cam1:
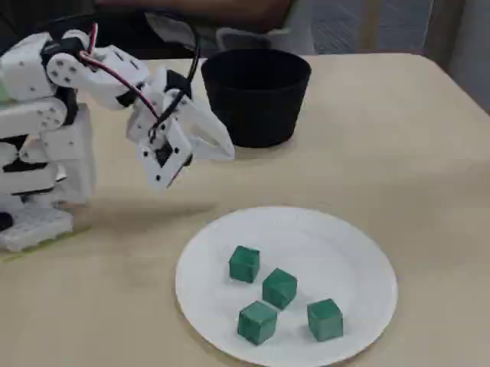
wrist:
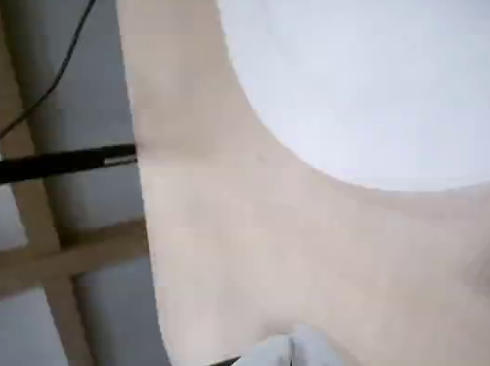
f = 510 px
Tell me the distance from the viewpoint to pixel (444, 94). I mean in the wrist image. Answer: 12.2 cm.
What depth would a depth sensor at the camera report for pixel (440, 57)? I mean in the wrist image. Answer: 12.0 cm.
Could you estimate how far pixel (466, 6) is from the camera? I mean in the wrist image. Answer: 10.7 cm.
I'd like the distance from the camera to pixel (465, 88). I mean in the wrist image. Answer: 11.6 cm.
